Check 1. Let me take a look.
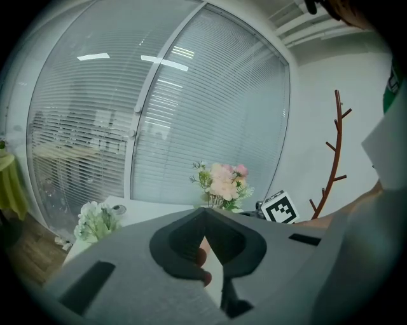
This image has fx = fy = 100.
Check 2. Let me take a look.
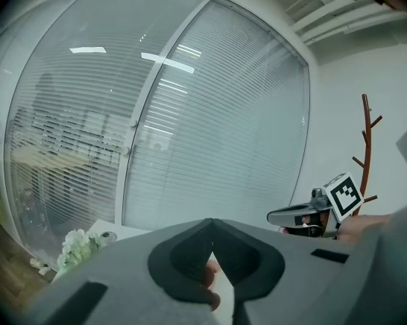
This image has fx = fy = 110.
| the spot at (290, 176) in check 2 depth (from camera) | 68.8 centimeters |
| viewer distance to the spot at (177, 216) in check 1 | 8.0 centimeters |
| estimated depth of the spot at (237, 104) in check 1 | 51.3 centimeters |
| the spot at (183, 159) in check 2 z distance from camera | 47.7 centimeters |
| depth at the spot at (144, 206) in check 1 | 41.1 centimeters |
